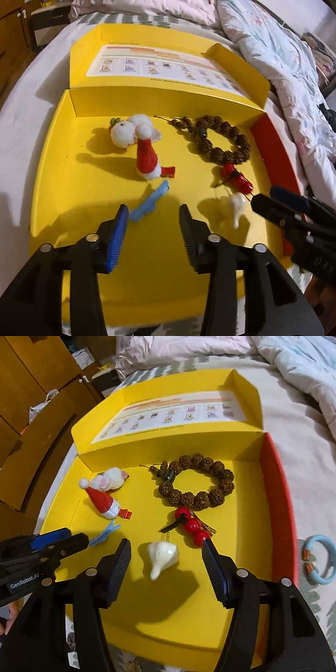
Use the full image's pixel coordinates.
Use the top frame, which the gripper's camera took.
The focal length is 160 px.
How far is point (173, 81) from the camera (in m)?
0.204
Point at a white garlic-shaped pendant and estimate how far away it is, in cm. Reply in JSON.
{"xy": [237, 207], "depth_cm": 15.4}
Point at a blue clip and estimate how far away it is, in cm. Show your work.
Location: (150, 201)
Edges: (131, 221), (169, 185)
Size in pixels = √((169 − 131)² + (221 − 185)²) = 52 px
True size ≈ 5.7 cm
Distance from the camera = focal length × true size ÷ size in pixels = 160 × 5.7 ÷ 52 = 17.5 cm
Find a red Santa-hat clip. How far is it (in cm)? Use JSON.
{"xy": [148, 160], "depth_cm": 15.4}
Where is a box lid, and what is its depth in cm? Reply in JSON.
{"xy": [165, 64], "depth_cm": 23.5}
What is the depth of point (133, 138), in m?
0.170
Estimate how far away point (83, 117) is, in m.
0.214
